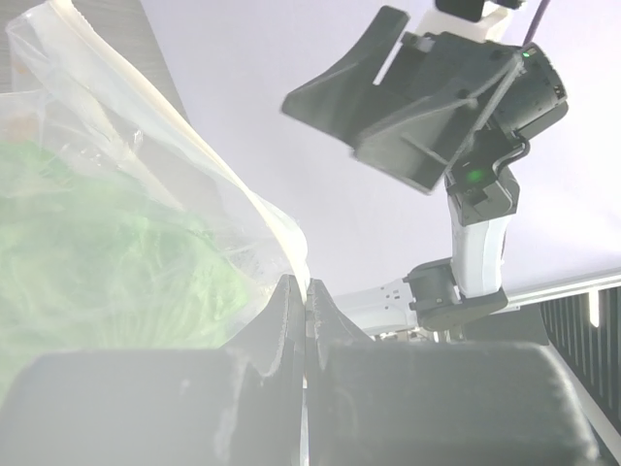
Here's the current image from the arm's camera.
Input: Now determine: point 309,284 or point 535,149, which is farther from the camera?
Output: point 535,149
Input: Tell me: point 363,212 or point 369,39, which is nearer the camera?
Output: point 369,39
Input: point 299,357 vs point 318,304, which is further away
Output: point 318,304
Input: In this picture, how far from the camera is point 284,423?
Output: 6.0 cm
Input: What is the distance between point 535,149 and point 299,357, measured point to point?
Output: 82.9 cm
